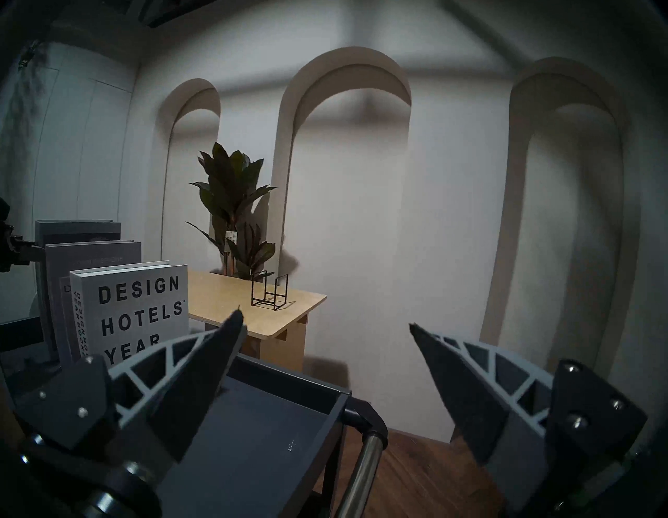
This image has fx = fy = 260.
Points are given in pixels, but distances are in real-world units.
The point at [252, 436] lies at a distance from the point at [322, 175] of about 1.54 meters.
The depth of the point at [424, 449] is 1.25 meters.
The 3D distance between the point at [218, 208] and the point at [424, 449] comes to 1.80 meters.
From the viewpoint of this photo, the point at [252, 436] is 0.33 meters away.
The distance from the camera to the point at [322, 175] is 1.65 meters.
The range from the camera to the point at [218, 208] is 1.48 meters.
